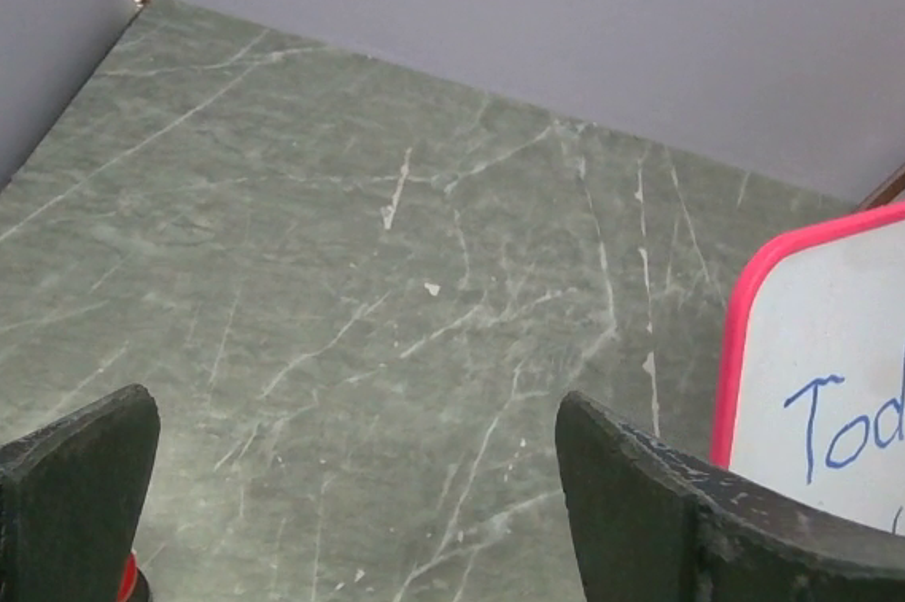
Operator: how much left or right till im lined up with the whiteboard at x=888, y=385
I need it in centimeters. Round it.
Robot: right 22 centimeters
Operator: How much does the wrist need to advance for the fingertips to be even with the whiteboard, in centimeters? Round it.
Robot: 8 centimeters
